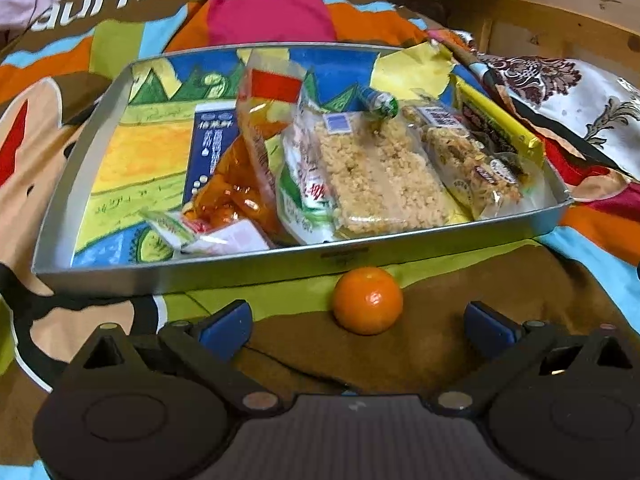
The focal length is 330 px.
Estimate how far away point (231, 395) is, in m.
0.061
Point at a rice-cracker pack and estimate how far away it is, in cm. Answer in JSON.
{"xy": [378, 172], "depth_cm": 19.9}
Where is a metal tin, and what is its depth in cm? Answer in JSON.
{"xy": [78, 180], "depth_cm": 17.5}
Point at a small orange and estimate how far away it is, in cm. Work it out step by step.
Pixel: (368, 300)
Endpoints: (330, 301), (404, 301)
Span in the image = 404 − 330 = 74 px
Real span ≈ 3.4 cm
Distance from the camera = focal length × real span ÷ span in the image = 330 × 3.4 ÷ 74 = 15.2 cm
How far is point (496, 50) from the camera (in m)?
0.529
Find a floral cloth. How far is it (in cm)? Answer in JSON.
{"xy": [625, 118], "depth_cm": 23.7}
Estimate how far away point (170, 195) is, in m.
0.199
